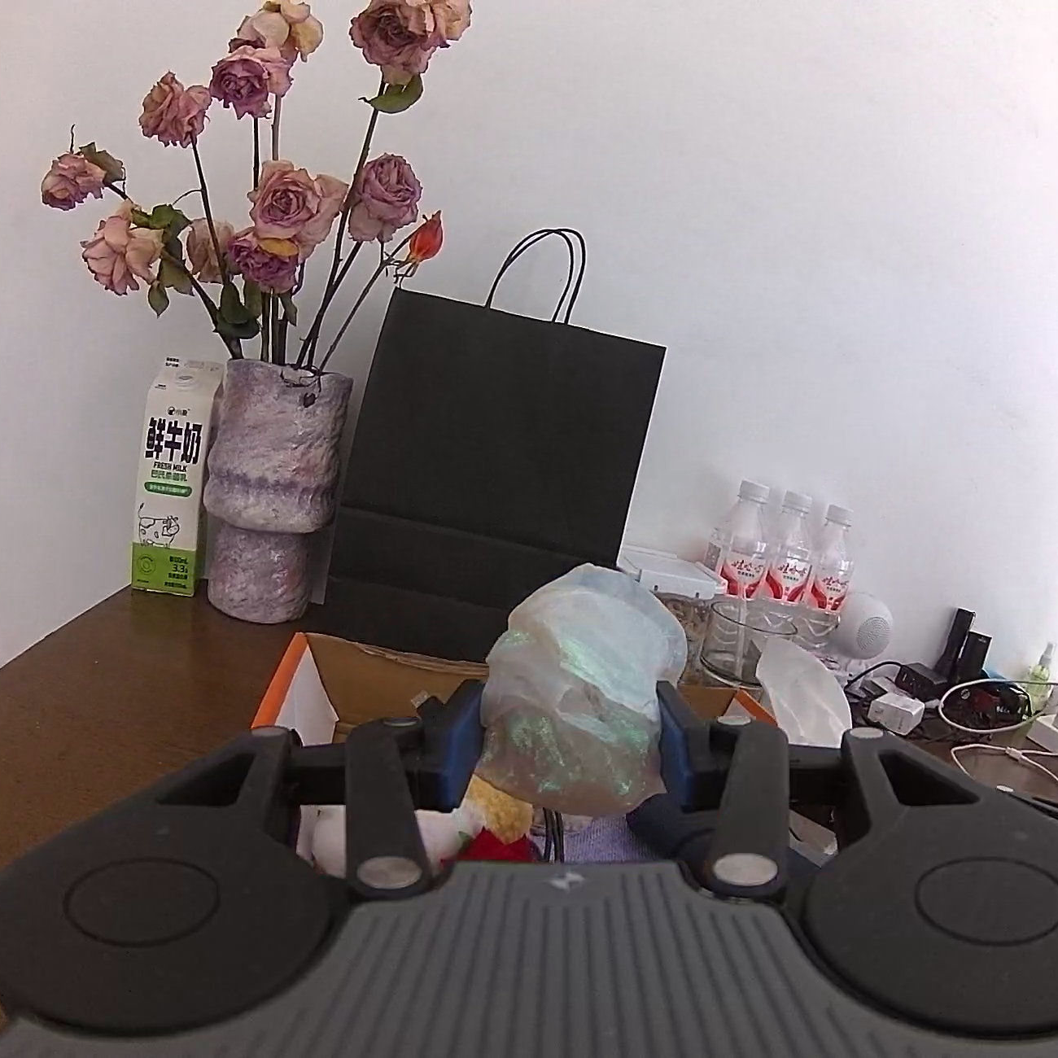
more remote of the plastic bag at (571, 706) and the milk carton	the milk carton
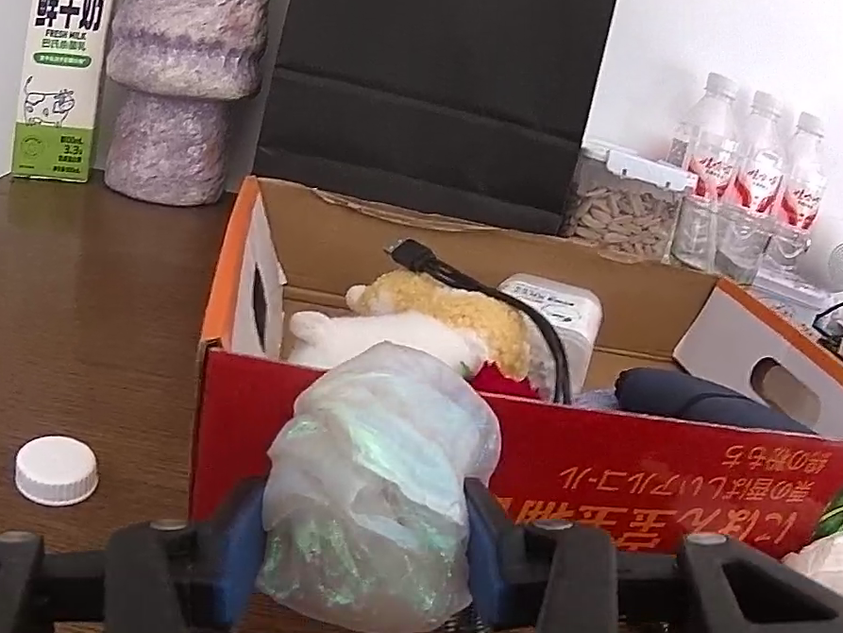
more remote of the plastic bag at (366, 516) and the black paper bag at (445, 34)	the black paper bag
